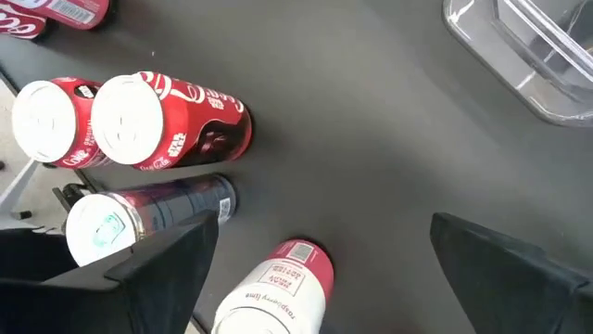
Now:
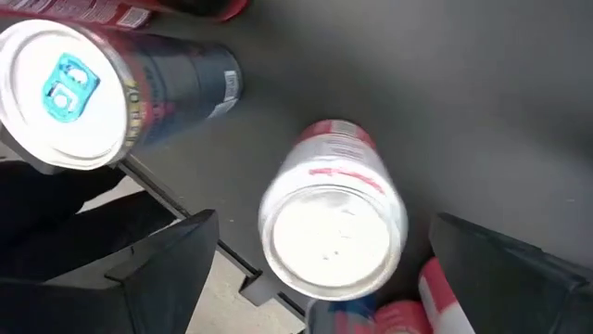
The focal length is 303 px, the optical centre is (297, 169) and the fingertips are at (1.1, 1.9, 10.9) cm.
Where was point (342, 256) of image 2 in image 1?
out of view
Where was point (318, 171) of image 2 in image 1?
[251, 295]
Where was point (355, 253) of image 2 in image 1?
out of view
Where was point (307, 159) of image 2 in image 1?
[251, 282]
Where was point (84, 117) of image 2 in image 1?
[112, 246]
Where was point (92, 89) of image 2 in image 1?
[120, 231]
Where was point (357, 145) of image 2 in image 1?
[296, 273]
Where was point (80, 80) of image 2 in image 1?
[114, 226]
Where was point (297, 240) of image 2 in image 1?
out of view
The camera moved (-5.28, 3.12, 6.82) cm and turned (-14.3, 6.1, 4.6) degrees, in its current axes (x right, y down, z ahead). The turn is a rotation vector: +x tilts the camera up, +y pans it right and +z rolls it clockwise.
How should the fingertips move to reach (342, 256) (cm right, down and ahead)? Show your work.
In image 1: out of view, so can't triangulate
Estimated depth ~ 15.8 cm
Right of the camera = (x - centre x) * depth / focal length = (342 - 297) * 15.8 / 303 = 2.3 cm
Down from the camera = (y - centre y) * depth / focal length = (256 - 169) * 15.8 / 303 = 4.5 cm
Offset = (right, down, depth) - fingertips = (2.3, 4.5, 15.8) - (1.1, 1.9, 10.9) = (1.2, 2.6, 4.9) cm
Between the fingers? no
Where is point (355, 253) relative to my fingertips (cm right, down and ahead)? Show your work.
In image 1: out of view, so can't triangulate
Estimated depth ~ 15.6 cm
Right of the camera = (x - centre x) * depth / focal length = (355 - 297) * 15.6 / 303 = 3.0 cm
Down from the camera = (y - centre y) * depth / focal length = (253 - 169) * 15.6 / 303 = 4.3 cm
Offset = (right, down, depth) - fingertips = (3.0, 4.3, 15.6) - (1.1, 1.9, 10.9) = (1.9, 2.4, 4.7) cm
Between the fingers? no
